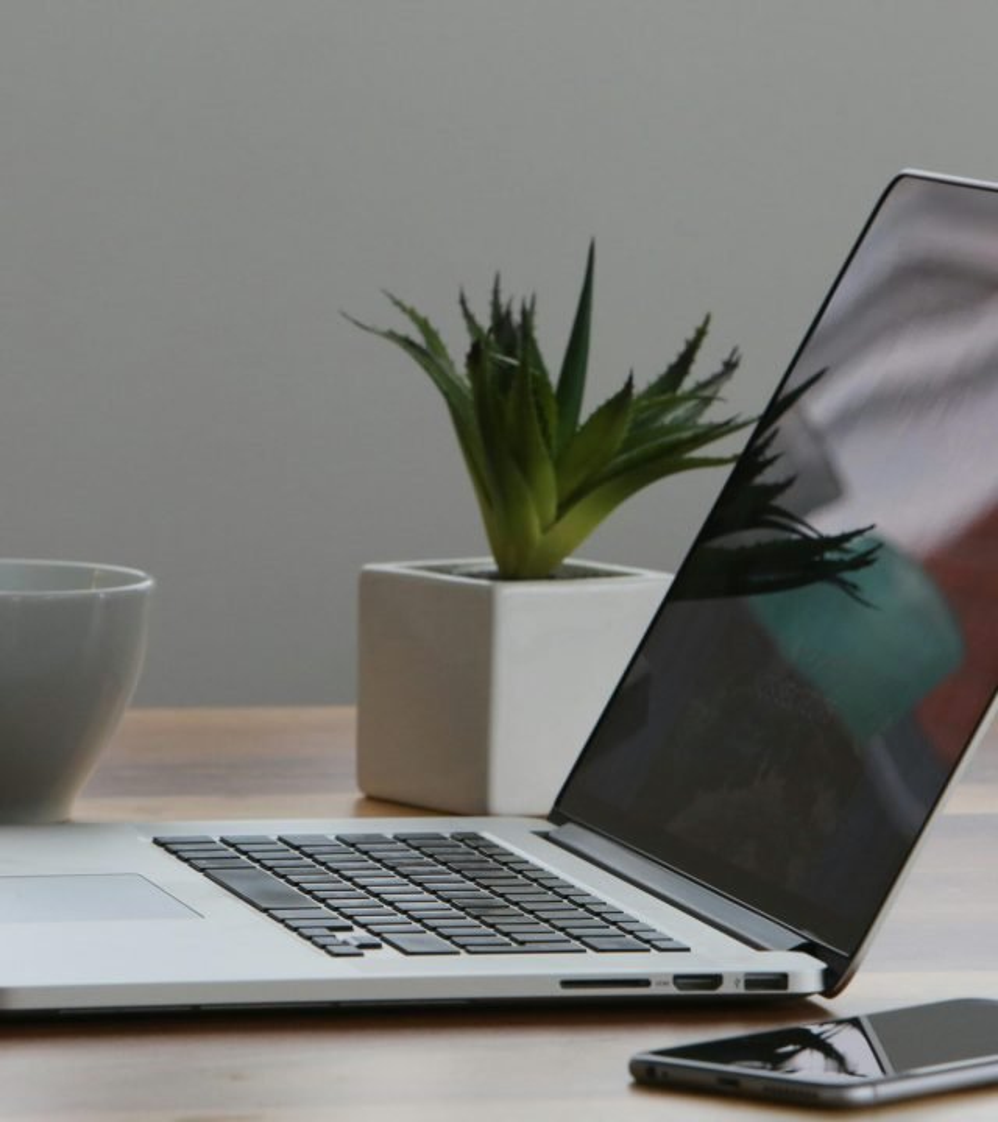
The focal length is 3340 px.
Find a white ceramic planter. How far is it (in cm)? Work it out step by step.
Position in the image: (488, 678)
Opposite edges: (357, 750), (669, 578)
Size in pixels = √((669 − 357)² + (750 − 578)²) = 356 px
Real size ≈ 13.3 cm
Distance from the camera = focal length × real size / size in pixels = 3340 × 13.3 / 356 = 124.8 cm
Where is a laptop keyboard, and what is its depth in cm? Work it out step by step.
Position in the image: (415, 893)
Opposite edges: (158, 842), (682, 945)
Size in pixels = √((682 − 158)² + (945 − 842)²) = 534 px
Real size ≈ 16.4 cm
Distance from the camera = focal length × real size / size in pixels = 3340 × 16.4 / 534 = 102.6 cm
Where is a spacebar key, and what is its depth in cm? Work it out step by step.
Position in the image: (258, 889)
Opposite edges: (203, 870), (312, 903)
Size in pixels = √((312 − 203)² + (903 − 870)²) = 114 px
Real size ≈ 3.5 cm
Distance from the camera = focal length × real size / size in pixels = 3340 × 3.5 / 114 = 102.5 cm
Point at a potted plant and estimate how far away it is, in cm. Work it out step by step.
Position in the image: (521, 606)
Opposite edges: (442, 807), (591, 246)
Size in pixels = √((591 − 442)² + (807 − 246)²) = 580 px
Real size ≈ 21.9 cm
Distance from the camera = focal length × real size / size in pixels = 3340 × 21.9 / 580 = 126.1 cm
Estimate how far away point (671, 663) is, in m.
1.16
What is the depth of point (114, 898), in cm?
101.9
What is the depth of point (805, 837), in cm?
102.2
